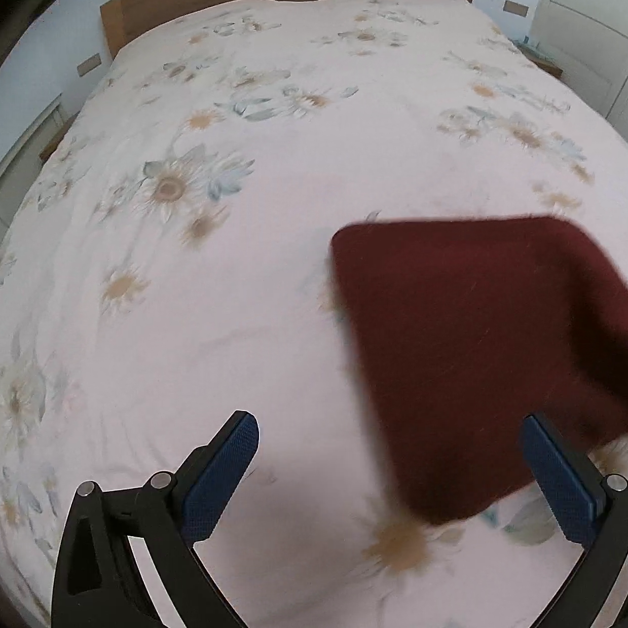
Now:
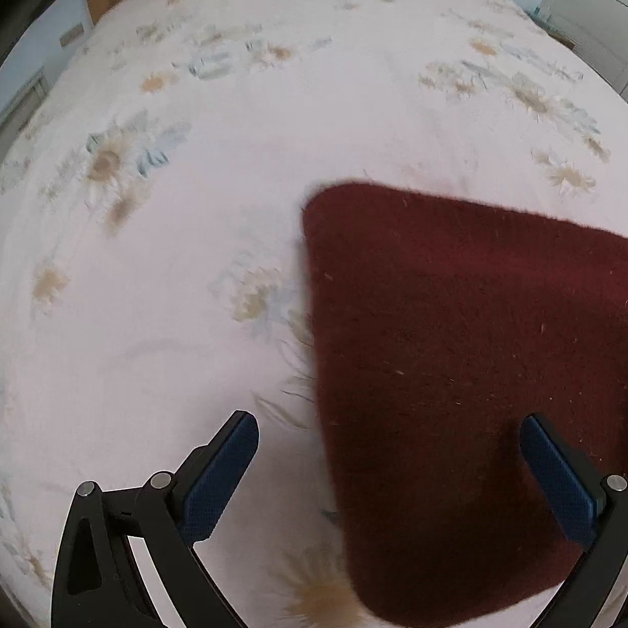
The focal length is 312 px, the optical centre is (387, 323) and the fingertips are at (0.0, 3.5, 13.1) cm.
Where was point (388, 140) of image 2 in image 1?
[417, 180]
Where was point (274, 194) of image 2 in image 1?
[333, 220]
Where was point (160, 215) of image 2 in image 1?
[240, 233]
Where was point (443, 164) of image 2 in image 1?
[462, 198]
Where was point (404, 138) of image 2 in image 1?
[429, 178]
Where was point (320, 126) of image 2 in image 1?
[362, 168]
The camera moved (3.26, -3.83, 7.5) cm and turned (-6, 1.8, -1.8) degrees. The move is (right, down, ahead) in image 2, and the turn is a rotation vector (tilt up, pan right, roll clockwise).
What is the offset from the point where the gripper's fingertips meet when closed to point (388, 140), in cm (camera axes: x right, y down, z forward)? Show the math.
In image 1: (417, 180)
Lens distortion: too large to triangulate
Depth ~ 25.0 cm
Right of the camera ~ 0.1 cm
Down from the camera ~ -16.8 cm
Offset = (right, down, depth) - fingertips = (0.1, -16.8, 25.0) - (0.0, 3.5, 13.1) = (0.1, -20.3, 11.9) cm
Between the fingers? no
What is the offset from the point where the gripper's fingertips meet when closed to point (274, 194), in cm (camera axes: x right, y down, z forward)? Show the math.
In image 1: (333, 220)
Lens distortion: too large to triangulate
Depth ~ 21.7 cm
Right of the camera ~ -8.8 cm
Down from the camera ~ -10.1 cm
Offset = (right, down, depth) - fingertips = (-8.8, -10.1, 21.7) - (0.0, 3.5, 13.1) = (-8.8, -13.6, 8.6) cm
Between the fingers? no
